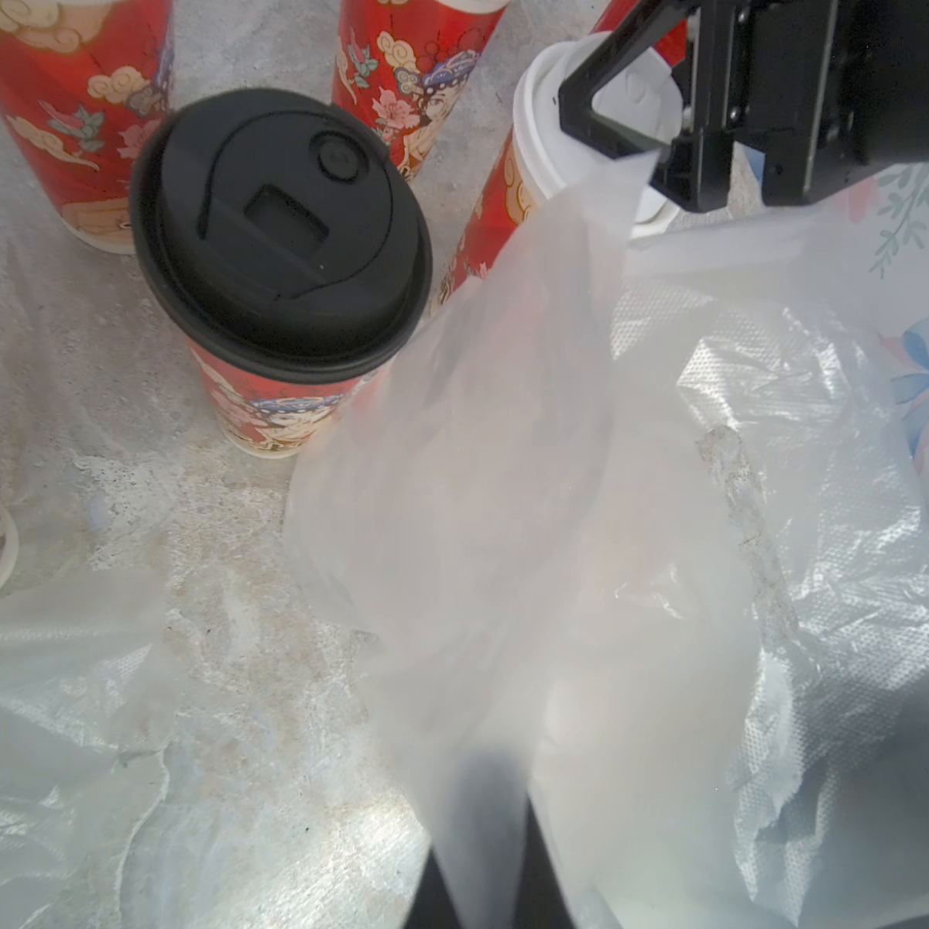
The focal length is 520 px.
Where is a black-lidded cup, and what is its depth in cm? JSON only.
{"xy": [277, 221], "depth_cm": 14.9}
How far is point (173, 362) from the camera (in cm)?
29.1
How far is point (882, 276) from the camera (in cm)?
56.8
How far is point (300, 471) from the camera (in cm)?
30.3
